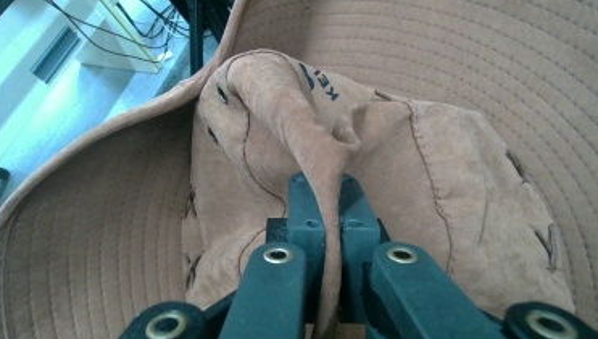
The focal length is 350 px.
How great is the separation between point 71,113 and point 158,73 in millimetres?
486

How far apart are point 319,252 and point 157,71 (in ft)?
5.643

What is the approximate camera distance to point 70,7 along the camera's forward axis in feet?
3.901

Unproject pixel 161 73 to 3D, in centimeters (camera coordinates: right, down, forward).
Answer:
(-62.9, -43.9, 158.6)

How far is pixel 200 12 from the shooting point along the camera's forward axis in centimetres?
123.5

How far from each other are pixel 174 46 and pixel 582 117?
5.684 ft

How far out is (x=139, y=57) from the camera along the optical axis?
1524 mm

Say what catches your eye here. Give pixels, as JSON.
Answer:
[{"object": "stitched brim", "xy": [465, 58]}]

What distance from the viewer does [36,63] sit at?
1155mm

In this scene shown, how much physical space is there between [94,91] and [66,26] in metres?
0.523

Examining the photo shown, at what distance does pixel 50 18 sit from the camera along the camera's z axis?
3.766 feet

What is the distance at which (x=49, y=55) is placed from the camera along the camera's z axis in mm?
1181

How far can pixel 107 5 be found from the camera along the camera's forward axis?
1.299 metres

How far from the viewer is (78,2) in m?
1.204

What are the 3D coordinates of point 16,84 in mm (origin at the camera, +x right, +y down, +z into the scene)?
(-941, -283, 1125)
